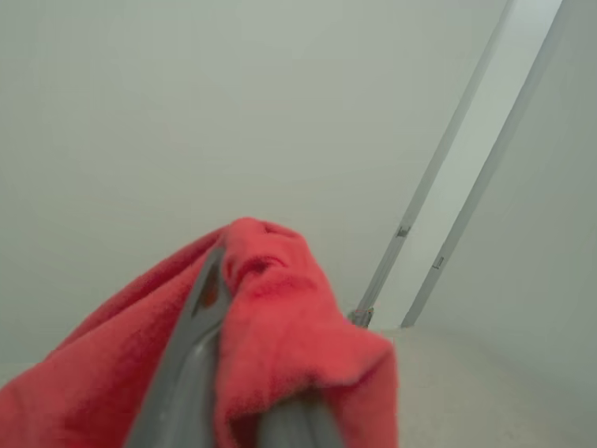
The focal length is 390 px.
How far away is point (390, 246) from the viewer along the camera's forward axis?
1206mm

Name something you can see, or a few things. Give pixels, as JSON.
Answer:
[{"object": "clothing", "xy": [290, 338]}]

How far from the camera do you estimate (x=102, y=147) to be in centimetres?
54.0

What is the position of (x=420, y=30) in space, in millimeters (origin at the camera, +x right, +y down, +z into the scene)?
(263, -423, 898)

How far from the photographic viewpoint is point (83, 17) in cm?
46.3

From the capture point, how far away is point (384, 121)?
95.0 centimetres

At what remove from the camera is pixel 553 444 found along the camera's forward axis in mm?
537

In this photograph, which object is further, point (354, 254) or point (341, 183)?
point (354, 254)

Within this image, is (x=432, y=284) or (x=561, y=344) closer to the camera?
(x=561, y=344)

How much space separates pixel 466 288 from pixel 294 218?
1.720ft

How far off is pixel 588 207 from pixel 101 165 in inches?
37.51

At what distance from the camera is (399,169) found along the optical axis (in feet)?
3.517

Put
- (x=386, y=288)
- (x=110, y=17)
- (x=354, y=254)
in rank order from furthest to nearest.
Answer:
1. (x=386, y=288)
2. (x=354, y=254)
3. (x=110, y=17)

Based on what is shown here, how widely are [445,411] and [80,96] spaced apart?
0.642 metres

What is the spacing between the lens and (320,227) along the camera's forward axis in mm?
953

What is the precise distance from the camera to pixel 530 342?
3.020ft

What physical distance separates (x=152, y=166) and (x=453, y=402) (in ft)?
1.855

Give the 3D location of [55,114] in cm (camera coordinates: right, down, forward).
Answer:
(-32.7, -15.0, 48.1)
